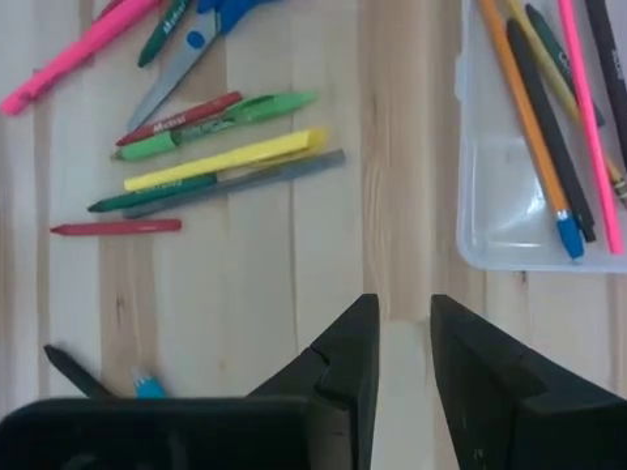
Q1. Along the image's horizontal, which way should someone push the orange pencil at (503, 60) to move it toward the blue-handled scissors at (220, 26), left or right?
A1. Left

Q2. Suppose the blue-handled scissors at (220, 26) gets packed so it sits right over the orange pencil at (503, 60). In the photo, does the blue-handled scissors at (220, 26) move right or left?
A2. Right

